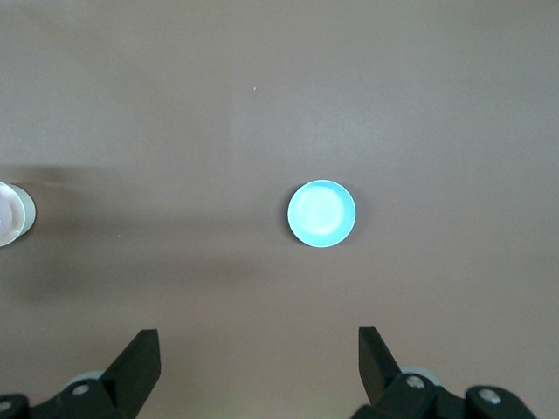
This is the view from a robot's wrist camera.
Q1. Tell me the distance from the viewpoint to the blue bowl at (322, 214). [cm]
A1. The camera is 63.5 centimeters from the blue bowl at (322, 214).

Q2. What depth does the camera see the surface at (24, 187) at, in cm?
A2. Looks like 62.8 centimeters.

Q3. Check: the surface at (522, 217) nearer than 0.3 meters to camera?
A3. No.

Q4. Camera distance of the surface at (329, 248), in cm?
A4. It's 65.3 centimeters away.

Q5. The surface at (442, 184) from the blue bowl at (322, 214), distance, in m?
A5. About 0.235 meters, straight-line.

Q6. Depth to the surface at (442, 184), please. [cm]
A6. The depth is 63.8 centimeters.

